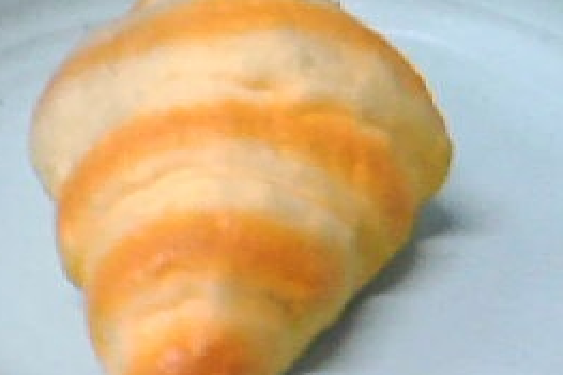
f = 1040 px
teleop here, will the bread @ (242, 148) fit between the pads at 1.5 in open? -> no
